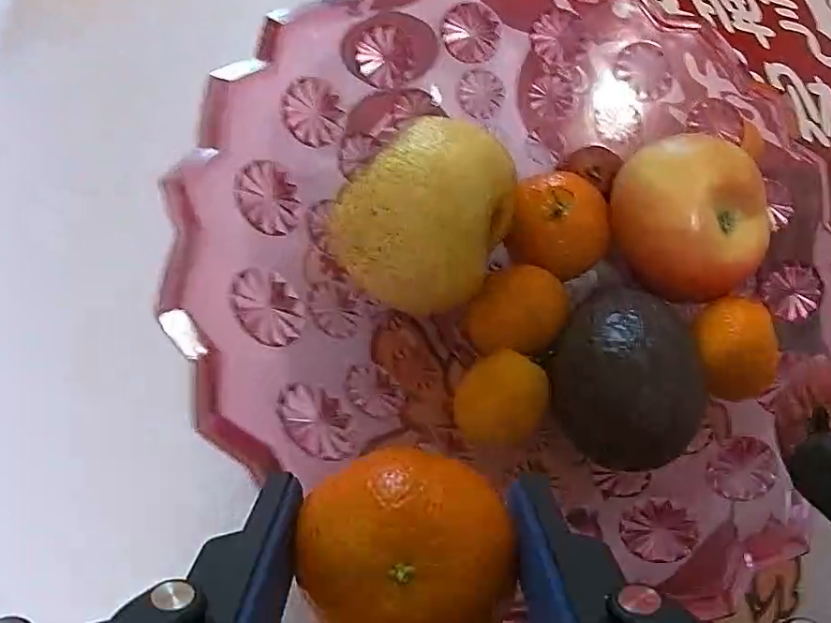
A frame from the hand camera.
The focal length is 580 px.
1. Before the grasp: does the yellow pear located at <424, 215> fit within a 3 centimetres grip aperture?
No.
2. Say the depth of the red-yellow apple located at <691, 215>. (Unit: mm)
Approximately 185 millimetres.
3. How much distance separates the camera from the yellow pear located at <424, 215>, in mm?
Roughly 177 millimetres.
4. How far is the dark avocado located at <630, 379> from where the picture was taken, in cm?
Depth: 17.2 centimetres.
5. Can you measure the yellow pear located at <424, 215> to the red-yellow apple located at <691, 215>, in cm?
approx 9.8 centimetres
